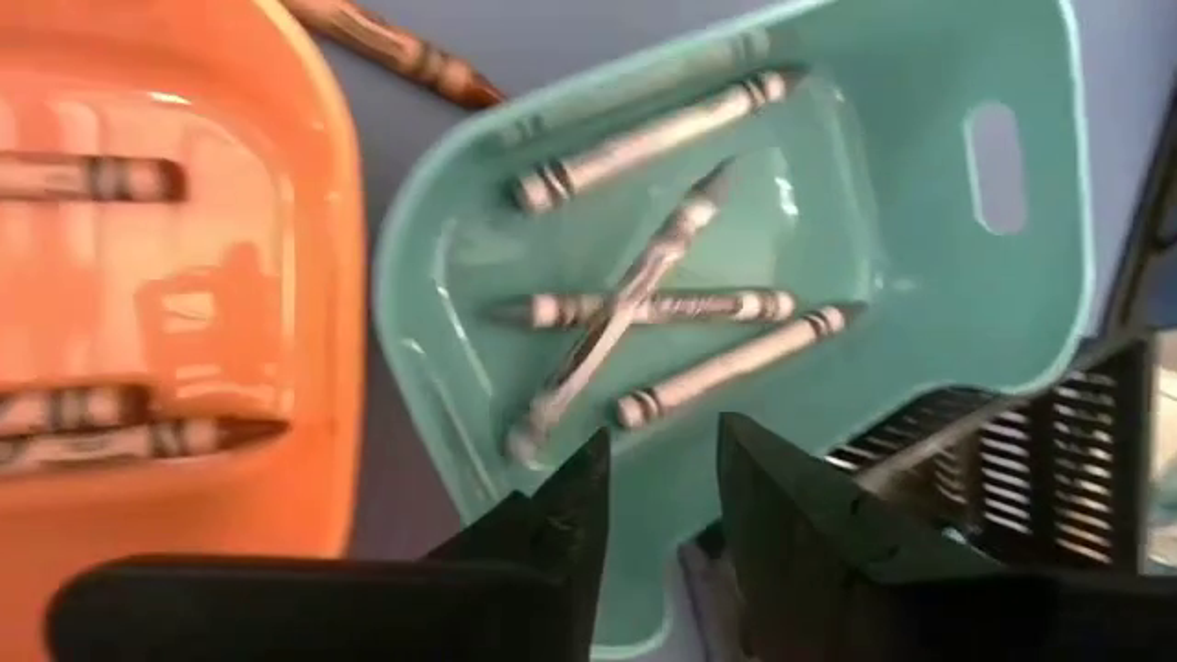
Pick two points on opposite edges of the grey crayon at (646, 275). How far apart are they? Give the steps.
True size ≈ 9.9 cm
Opposite edges: (517, 456), (729, 160)
Apparent size = √((729 − 517)² + (456 − 160)²) = 364 px
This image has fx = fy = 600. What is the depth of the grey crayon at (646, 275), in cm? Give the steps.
Distance = focal length × true size / apparent size = 600 × 9.9 / 364 = 16.3 cm
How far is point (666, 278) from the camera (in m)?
0.166
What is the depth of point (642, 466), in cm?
16.6
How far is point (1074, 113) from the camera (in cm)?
13.4
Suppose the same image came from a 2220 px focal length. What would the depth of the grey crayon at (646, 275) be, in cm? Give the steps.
Distance = focal length × true size / apparent size = 2220 × 9.9 / 364 = 60.4 cm
